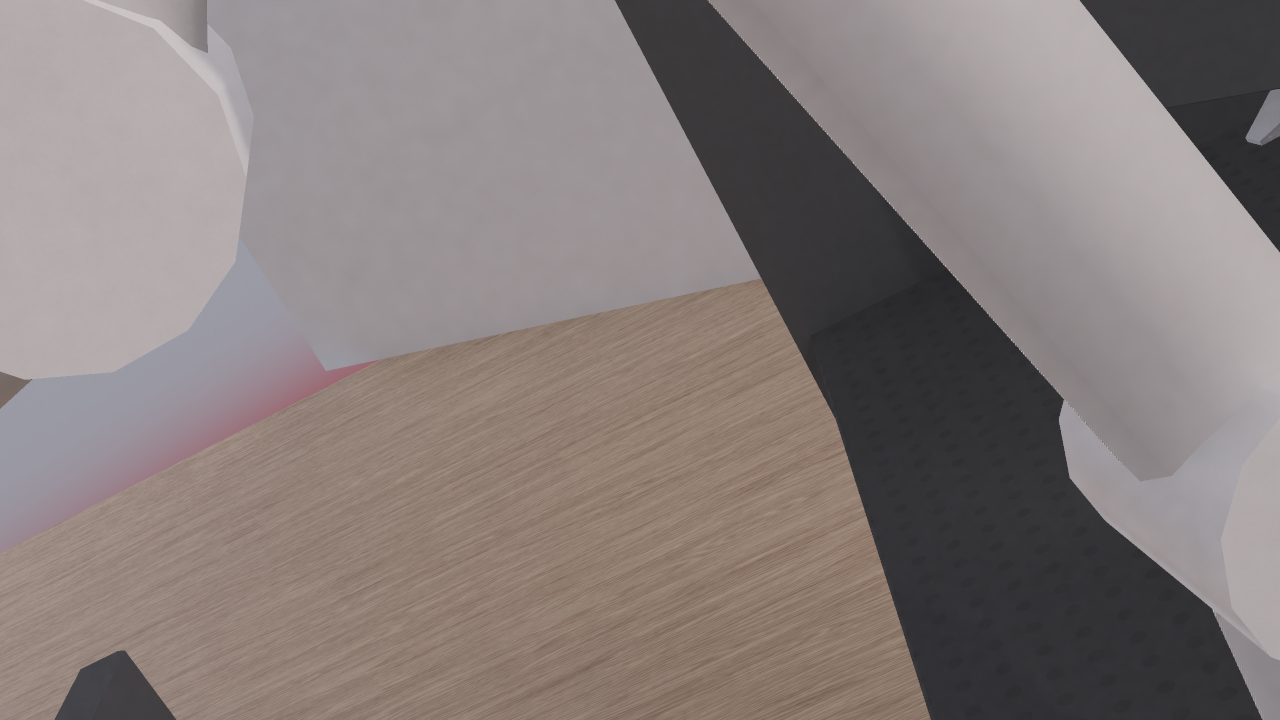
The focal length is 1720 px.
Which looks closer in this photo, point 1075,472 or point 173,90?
point 173,90

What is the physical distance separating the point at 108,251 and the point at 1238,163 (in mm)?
858

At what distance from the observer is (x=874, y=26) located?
1.125 feet

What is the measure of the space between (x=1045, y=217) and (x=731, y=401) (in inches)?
123.56

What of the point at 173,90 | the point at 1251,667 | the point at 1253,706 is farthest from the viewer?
the point at 1253,706

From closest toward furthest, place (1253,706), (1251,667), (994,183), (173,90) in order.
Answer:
(173,90), (994,183), (1251,667), (1253,706)

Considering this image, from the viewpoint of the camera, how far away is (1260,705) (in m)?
0.441

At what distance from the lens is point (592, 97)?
13.045ft

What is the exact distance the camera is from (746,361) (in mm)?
3638

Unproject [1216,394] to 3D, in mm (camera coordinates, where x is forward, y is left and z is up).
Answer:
(380, -128, -8)

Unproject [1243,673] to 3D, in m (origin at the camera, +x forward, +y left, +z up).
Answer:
(0.445, -0.156, -0.081)

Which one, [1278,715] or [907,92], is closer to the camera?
[907,92]

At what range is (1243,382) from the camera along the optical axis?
379mm

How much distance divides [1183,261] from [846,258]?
760 millimetres

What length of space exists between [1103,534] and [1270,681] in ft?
1.175

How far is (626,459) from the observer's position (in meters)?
3.503

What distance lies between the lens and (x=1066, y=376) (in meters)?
0.391

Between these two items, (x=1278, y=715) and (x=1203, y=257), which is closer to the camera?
(x=1203, y=257)

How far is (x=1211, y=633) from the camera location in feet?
2.253

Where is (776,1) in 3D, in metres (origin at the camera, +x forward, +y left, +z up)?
(0.345, -0.027, 0.072)

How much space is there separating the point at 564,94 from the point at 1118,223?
371.2 centimetres

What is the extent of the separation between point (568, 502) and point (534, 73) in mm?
1120

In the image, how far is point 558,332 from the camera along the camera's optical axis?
441.1 cm
